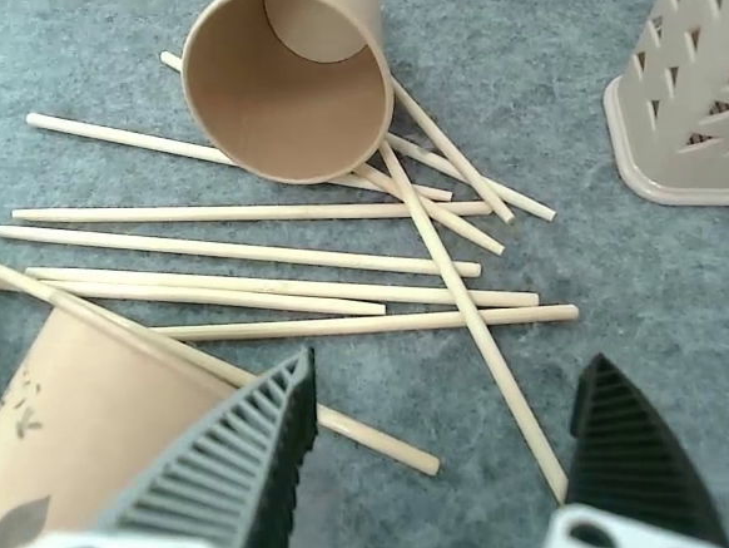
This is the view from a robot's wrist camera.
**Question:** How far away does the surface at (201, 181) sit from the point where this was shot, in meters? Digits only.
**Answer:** 0.239

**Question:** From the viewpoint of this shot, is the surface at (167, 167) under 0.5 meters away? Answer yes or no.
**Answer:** yes

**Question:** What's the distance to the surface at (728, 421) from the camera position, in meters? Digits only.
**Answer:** 0.185

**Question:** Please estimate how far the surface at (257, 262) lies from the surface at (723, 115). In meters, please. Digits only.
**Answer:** 0.172

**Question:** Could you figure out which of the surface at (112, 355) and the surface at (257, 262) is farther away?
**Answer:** surface at (257, 262)

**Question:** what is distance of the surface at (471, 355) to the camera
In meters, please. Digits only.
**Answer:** 0.198

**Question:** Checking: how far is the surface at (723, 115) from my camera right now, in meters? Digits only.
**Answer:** 0.187

